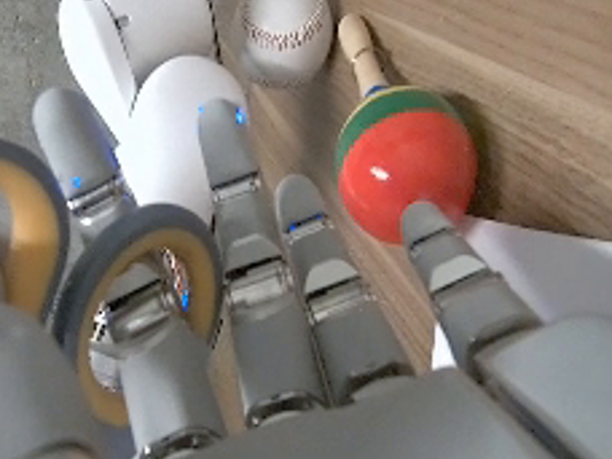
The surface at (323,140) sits 44.9 cm from the camera.
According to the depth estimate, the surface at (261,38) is 41.0 cm from the camera.
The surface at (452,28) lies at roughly 29.7 cm from the camera.
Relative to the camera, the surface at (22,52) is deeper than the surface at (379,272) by 42.3 cm.
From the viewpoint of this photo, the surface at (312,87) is 47.5 cm away.
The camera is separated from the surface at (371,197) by 24.6 cm.
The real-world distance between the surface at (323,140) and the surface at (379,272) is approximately 12.8 cm.
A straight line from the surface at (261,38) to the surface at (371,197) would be 20.4 cm long.
